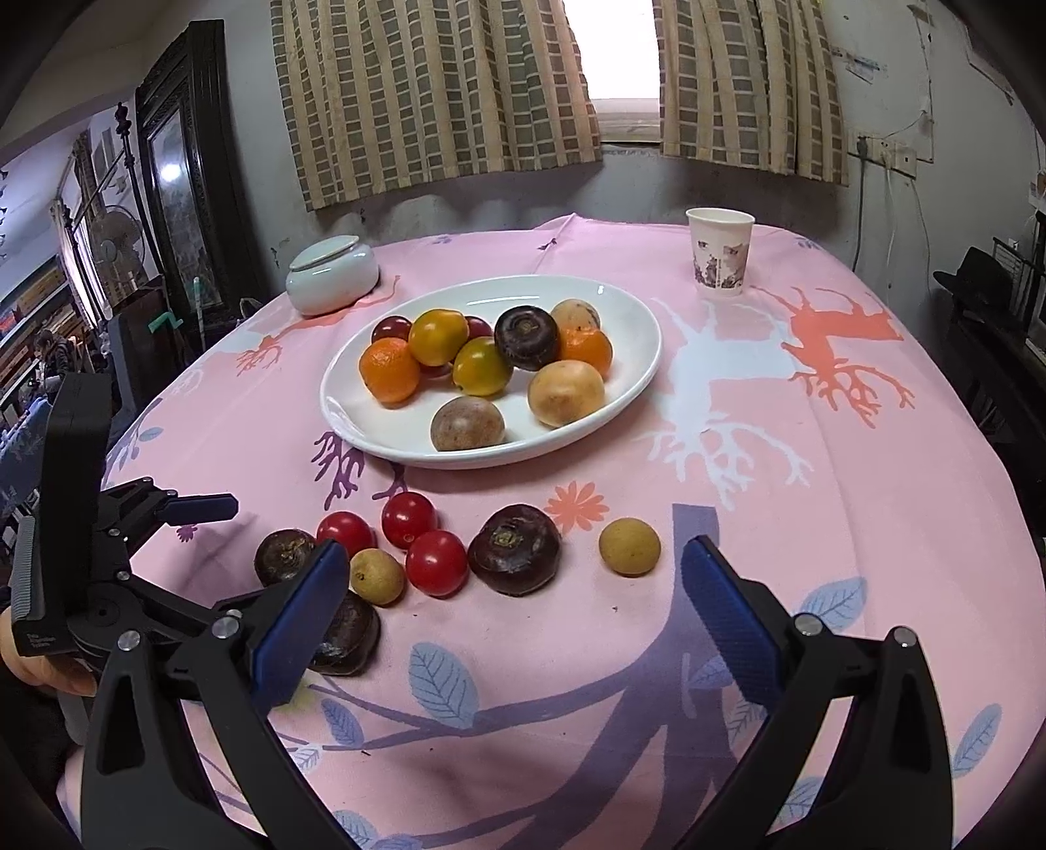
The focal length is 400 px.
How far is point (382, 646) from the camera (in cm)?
15.6
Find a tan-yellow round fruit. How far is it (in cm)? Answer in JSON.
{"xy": [629, 547], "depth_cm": 16.0}
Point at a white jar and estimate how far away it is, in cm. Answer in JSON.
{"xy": [335, 270], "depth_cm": 45.5}
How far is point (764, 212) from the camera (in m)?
0.774
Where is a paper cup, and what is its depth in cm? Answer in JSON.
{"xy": [720, 234], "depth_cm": 30.9}
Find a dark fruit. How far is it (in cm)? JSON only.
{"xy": [514, 553], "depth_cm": 16.6}
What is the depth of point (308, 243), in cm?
119.6
